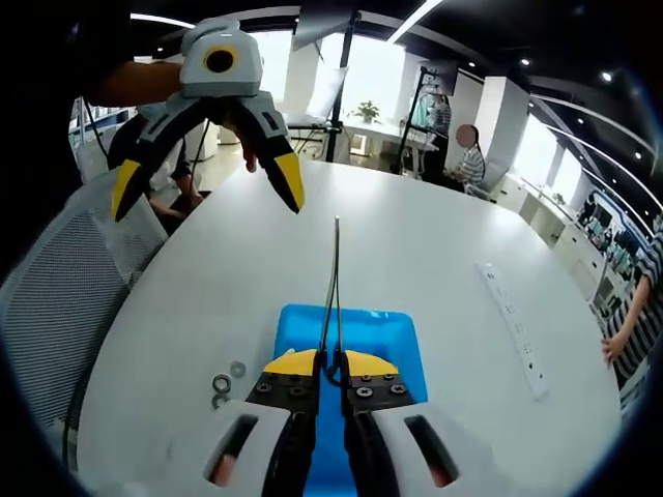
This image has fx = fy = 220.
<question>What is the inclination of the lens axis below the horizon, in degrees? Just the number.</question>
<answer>38</answer>
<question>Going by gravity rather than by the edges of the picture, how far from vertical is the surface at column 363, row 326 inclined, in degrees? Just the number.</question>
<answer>8</answer>
